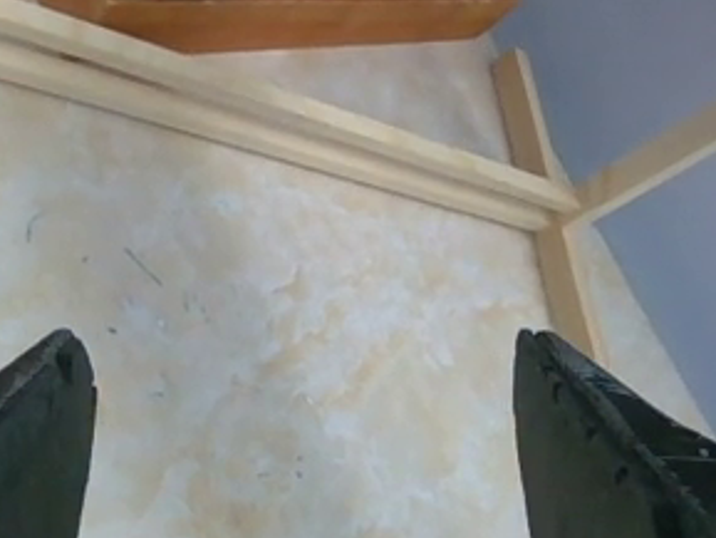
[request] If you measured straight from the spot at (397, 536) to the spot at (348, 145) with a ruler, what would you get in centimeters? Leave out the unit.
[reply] 21.2
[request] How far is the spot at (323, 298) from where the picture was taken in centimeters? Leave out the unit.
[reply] 56.1
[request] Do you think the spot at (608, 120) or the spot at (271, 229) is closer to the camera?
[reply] spot at (271, 229)
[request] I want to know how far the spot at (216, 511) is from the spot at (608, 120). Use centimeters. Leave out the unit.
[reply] 49.1
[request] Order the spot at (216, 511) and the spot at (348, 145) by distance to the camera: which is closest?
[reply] spot at (216, 511)
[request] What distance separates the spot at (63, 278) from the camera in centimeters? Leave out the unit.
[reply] 46.5
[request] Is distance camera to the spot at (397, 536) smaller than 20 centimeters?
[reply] no
